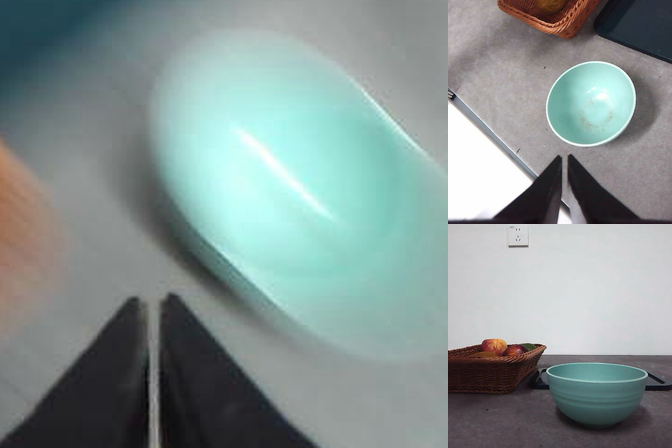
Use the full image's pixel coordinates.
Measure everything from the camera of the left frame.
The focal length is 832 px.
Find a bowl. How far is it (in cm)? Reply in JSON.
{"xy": [316, 195], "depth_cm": 43.3}
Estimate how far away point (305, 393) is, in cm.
38.0
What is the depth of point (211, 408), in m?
0.088
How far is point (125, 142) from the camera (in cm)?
43.0
